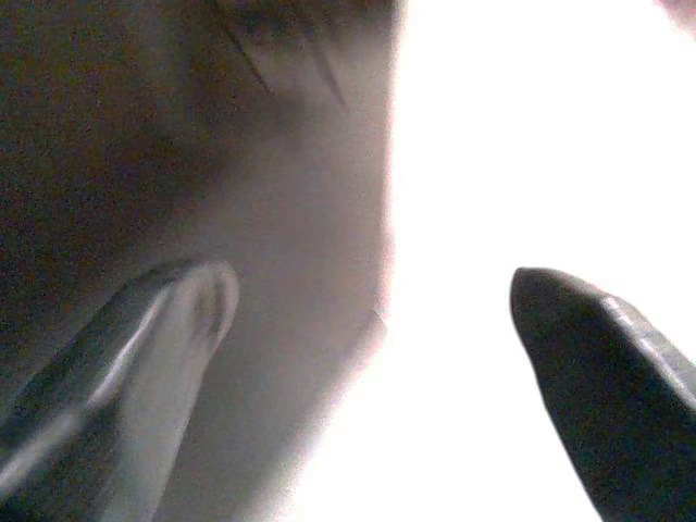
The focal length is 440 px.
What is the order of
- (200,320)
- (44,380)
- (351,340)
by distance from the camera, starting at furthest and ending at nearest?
1. (351,340)
2. (200,320)
3. (44,380)

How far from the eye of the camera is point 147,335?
0.065 metres

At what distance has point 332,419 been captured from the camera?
2.950ft

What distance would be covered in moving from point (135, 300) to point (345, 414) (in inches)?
35.10

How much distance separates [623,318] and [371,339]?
2.938ft

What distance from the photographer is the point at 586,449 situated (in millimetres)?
73

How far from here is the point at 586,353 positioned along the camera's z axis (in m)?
0.073

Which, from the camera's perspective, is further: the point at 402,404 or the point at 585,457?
the point at 402,404

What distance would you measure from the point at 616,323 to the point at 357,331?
0.776 metres

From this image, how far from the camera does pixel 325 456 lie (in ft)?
2.772

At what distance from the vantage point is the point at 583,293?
0.077 meters

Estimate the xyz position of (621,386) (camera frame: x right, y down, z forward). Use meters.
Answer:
(0.041, 0.020, 0.066)

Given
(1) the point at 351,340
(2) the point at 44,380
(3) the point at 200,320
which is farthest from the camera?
(1) the point at 351,340

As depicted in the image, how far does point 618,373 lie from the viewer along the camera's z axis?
0.218ft

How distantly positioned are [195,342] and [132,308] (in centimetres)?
1.5

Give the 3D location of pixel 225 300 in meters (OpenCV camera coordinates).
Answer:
(-0.027, 0.010, 0.098)

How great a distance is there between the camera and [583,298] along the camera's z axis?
3.01 inches

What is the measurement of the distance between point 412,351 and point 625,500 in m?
0.933

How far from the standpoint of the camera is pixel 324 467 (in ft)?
2.721

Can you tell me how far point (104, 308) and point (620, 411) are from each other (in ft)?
0.265

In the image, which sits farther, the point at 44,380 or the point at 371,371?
the point at 371,371

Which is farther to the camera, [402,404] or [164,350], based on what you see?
[402,404]

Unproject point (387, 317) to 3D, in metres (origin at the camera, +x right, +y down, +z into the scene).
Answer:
(0.086, 0.133, 0.960)
